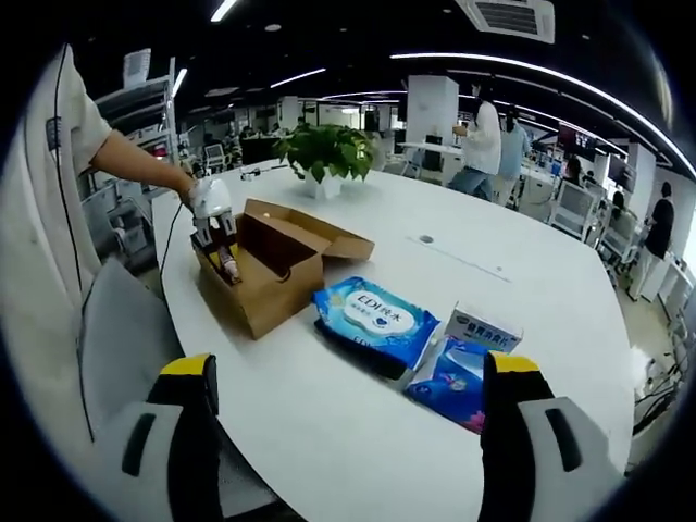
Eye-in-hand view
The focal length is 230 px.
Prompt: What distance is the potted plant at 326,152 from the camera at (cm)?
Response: approx. 72.5cm

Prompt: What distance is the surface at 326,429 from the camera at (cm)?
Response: approx. 21.5cm

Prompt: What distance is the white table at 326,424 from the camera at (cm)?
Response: approx. 22.0cm

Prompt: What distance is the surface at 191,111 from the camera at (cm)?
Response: approx. 422.0cm

